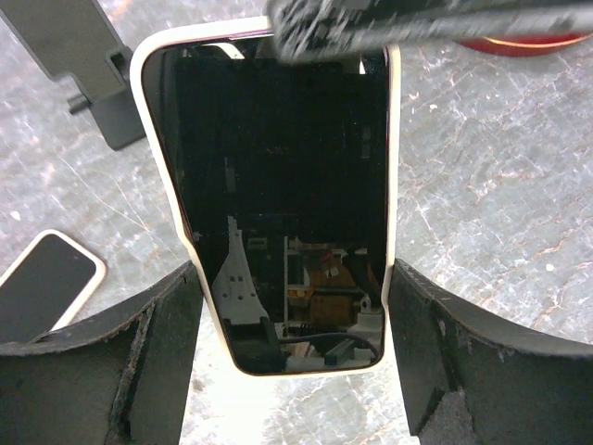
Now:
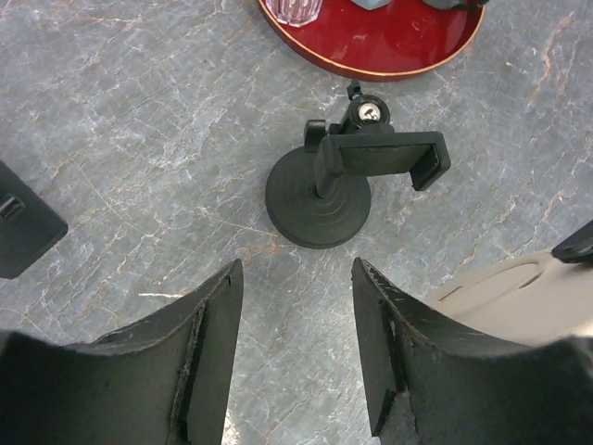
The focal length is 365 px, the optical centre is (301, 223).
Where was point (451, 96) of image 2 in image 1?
[572, 83]
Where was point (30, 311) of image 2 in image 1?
[122, 181]
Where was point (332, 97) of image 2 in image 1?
[439, 60]
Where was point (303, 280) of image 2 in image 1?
hidden
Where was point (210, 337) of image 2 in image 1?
on the gripper
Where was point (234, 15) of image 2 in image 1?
out of view
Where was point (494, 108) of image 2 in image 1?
out of view
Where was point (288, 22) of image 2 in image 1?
out of view
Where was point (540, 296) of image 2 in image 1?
out of view
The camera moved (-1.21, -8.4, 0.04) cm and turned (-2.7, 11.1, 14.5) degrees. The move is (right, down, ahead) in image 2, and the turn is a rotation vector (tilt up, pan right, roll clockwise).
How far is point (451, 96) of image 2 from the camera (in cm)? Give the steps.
Match in image 1: (572, 83)
Lens distortion: small
With the camera's turn undone = (572, 83) rotated by (2.7, -11.1, -14.5) degrees = (440, 28)
Parallax in y = 28 - 96 = -68 px
Pixels from centre = 28 - 223 = -195 px
Depth = (focal length * move down - pixels from centre * move ahead) / parallax = (365 * (-8.4) - (-195) * 0.04) / (-68) = (-3066 - (-7.8)) / (-68) = -3058.2 / (-68) = 45.0 cm
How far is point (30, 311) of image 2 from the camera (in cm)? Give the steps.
Match in image 1: (122, 181)
Lens distortion: small
With the camera's turn undone = (122, 181) rotated by (2.7, -11.1, -14.5) degrees = (15, 219)
Parallax in y = 219 - 311 = -92 px
Pixels from centre = 219 - 223 = -4 px
Depth = (focal length * move down - pixels from centre * move ahead) / parallax = (365 * (-8.4) - (-4) * 0.04) / (-92) = (-3066 - (-0.16)) / (-92) = -3065.84 / (-92) = 33.3 cm
